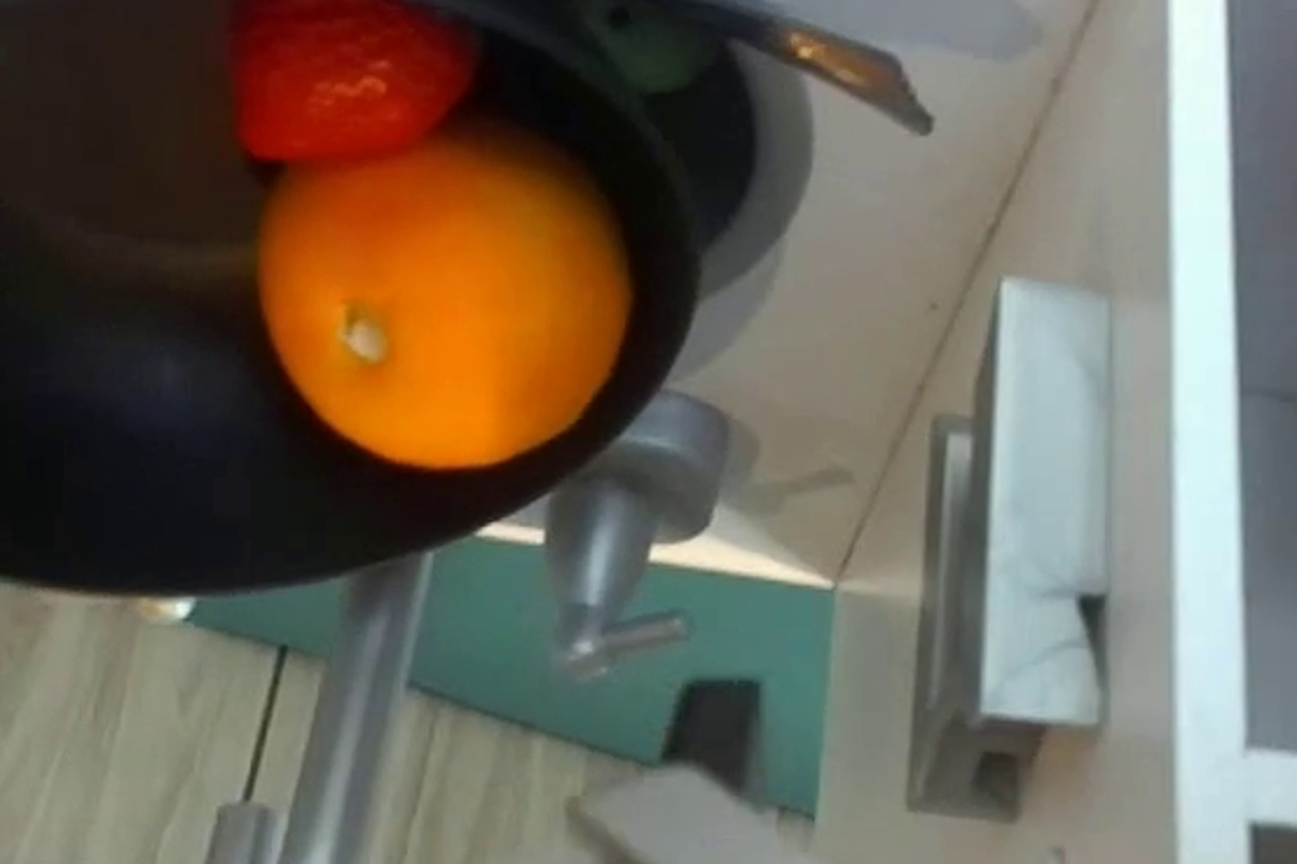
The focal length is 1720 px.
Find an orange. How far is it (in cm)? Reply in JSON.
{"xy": [445, 254], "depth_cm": 32.7}
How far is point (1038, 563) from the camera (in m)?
0.240
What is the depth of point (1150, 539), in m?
0.227
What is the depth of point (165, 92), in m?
0.327
